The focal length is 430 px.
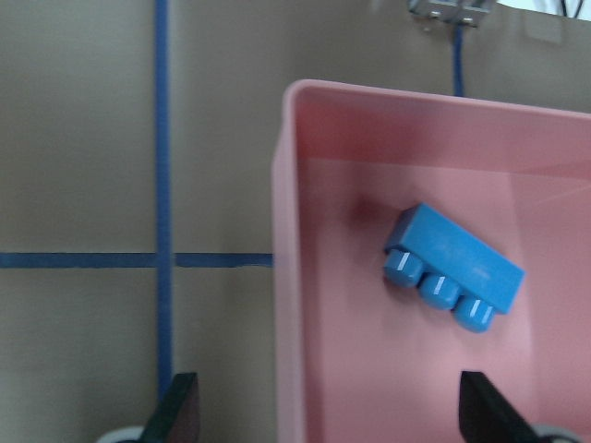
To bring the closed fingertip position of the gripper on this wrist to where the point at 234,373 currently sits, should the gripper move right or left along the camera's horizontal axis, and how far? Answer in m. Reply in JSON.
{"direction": "left", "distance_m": 0.057}

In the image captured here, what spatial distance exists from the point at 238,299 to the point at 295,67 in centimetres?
18.7

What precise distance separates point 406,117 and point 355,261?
11.4cm

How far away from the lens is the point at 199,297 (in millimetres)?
304

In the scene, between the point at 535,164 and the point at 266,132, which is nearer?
the point at 266,132

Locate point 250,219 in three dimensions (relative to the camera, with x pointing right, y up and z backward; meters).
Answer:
(-0.035, 0.003, -0.318)

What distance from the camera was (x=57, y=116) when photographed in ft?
0.987

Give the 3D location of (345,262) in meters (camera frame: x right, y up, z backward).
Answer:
(0.036, -0.030, -0.326)

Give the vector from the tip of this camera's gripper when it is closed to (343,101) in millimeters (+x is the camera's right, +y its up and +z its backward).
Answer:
(14, 129, -93)

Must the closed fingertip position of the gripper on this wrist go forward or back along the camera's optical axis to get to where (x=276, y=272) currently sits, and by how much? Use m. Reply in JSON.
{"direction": "forward", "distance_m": 0.155}

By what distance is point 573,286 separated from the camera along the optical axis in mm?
363

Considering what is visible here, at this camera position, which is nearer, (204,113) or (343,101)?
(343,101)

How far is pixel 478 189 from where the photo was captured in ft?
1.173

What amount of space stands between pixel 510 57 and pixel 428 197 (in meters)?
0.159

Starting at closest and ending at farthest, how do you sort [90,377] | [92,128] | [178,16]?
1. [90,377]
2. [92,128]
3. [178,16]

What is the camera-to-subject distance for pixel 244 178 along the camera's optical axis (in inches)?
12.66

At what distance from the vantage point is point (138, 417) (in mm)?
286

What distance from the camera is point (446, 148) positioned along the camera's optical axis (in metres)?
0.320

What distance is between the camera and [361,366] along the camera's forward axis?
1.042 feet

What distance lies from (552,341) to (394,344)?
139mm

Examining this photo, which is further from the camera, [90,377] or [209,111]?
[209,111]

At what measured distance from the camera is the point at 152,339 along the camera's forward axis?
0.966 ft

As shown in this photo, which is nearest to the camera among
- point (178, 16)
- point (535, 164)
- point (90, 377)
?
point (90, 377)

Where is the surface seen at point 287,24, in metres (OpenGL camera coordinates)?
(-0.008, 0.161, -0.347)

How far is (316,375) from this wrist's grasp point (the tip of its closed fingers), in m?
0.159

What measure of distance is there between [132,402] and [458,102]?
284 millimetres
